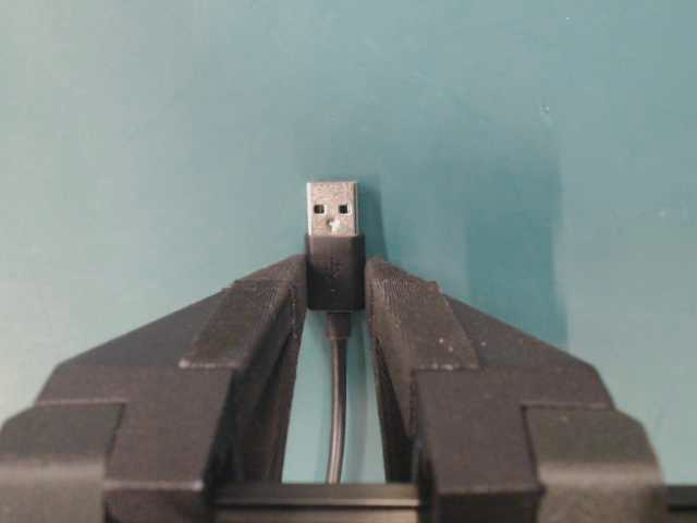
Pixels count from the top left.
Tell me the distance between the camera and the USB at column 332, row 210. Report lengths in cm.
16.2 cm
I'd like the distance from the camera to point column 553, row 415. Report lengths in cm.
7.6 cm
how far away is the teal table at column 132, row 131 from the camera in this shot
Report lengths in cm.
15.1 cm
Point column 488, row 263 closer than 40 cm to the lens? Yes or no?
yes
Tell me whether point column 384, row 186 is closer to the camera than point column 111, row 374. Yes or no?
no
